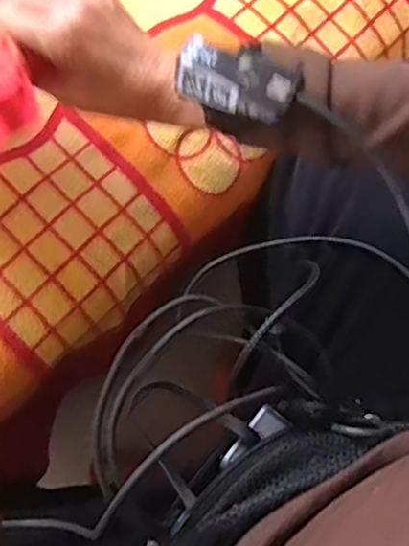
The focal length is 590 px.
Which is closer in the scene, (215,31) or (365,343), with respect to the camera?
(365,343)

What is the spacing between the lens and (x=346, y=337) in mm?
512

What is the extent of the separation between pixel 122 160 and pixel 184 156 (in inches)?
2.25

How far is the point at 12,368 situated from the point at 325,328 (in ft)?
0.850

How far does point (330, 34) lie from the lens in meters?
0.587

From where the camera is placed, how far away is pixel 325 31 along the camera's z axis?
0.586 m

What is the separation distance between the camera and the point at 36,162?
494mm

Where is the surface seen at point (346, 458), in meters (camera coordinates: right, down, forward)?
(0.082, 0.108, 0.387)

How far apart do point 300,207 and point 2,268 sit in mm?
271

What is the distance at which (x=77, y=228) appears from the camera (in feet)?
1.605

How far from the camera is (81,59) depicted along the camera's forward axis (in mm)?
350

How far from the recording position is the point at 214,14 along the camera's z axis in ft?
1.837

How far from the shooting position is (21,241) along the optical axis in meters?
0.476

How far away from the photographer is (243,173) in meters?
0.542

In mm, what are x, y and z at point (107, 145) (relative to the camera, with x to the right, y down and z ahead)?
(-86, -115, 508)

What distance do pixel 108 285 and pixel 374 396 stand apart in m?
0.227

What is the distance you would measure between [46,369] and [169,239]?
0.152 metres

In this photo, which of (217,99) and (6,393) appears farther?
(6,393)

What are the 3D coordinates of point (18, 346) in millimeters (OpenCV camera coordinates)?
(-151, 59, 473)

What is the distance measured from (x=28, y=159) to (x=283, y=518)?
33.3 centimetres

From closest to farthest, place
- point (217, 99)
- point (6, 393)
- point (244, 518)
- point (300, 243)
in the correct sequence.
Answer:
point (217, 99) → point (244, 518) → point (6, 393) → point (300, 243)

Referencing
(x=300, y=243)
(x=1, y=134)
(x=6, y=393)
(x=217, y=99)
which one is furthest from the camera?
(x=300, y=243)

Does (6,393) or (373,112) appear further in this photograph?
(6,393)
